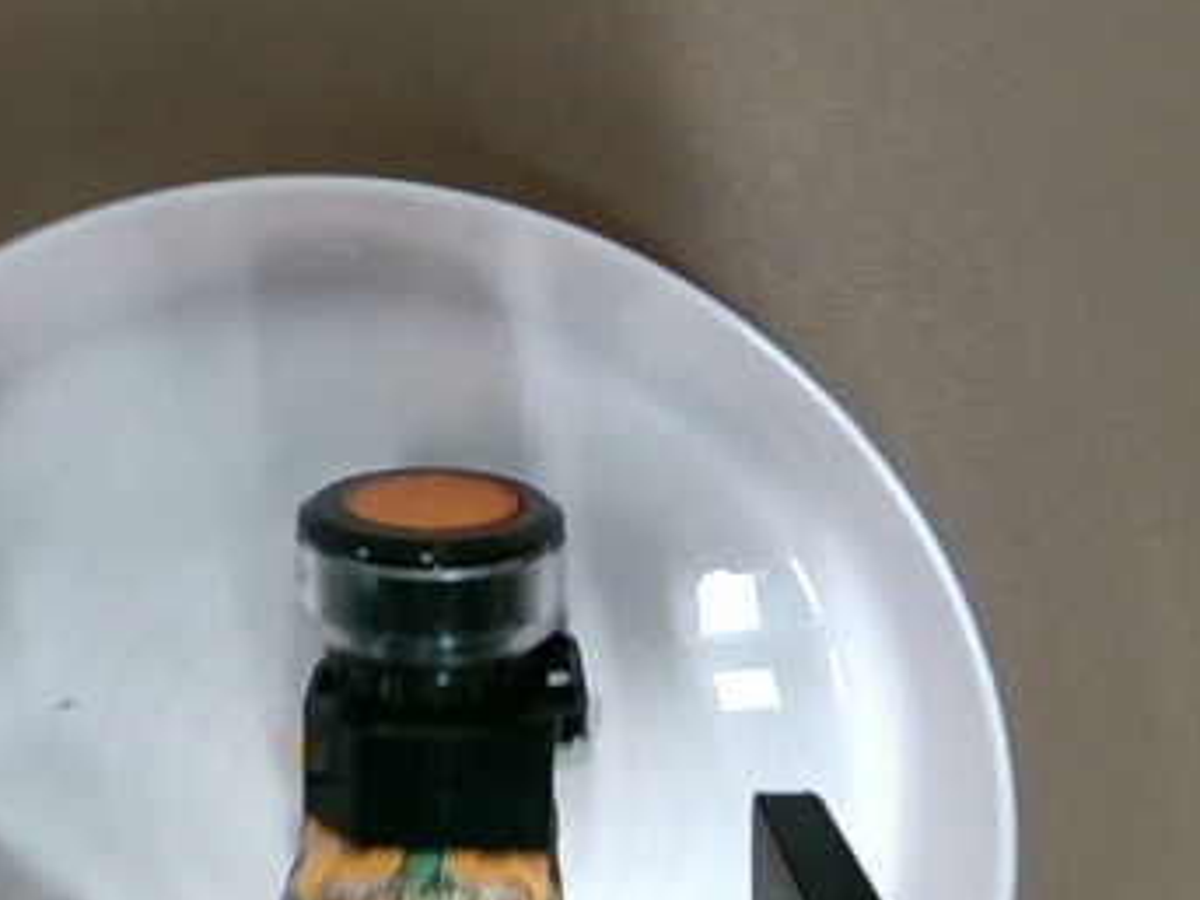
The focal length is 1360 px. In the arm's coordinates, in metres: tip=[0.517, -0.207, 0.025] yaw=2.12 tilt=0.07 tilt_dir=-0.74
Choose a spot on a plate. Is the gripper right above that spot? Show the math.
Plate: at (781, 499)
Where the gripper would land: (356, 801)
Error right in the picture ~ 0.055 m
Error up in the picture ~ 0.033 m
Picture right, in the arm's axes = (cos(yaw), sin(yaw)) = (cos(2.12), sin(2.12)) = (-0.522, 0.853)
Picture up, in the arm's axes = (-sin(yaw), cos(yaw)) = (-0.853, -0.522)
Move = error right * picture right + error up * picture up = 0.055 * (-0.522, 0.853) + 0.033 * (-0.853, -0.522) = (-0.057, 0.030) m
Target = tip + move = (0.517, -0.207) + (-0.057, 0.030) = (0.460, -0.177) m
Length of the move = sqrt((-0.057)**2 + 0.030**2) = 0.064 m
Lined up (within 0.02 m)? 0.064 >= 0.02, so no
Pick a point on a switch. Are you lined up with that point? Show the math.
Switch: at (428, 691)
Where the gripper would land: (356, 801)
Error right in the picture ~ 0.009 m
Error up in the picture ~ 0.014 m
Picture right, in the arm's axes = (cos(yaw), sin(yaw)) = (cos(2.12), sin(2.12)) = (-0.522, 0.853)
Picture up, in the arm's axes = (-sin(yaw), cos(yaw)) = (-0.853, -0.522)
Move = error right * picture right + error up * picture up = 0.009 * (-0.522, 0.853) + 0.014 * (-0.853, -0.522) = (-0.017, 0.000) m
Target = tip + move = (0.517, -0.207) + (-0.017, 0.000) = (0.500, -0.207) m
Length of the move = sqrt((-0.017)**2 + 0.000**2) = 0.017 m
Lined up (within 0.02 m)? 0.017 < 0.02, so yes
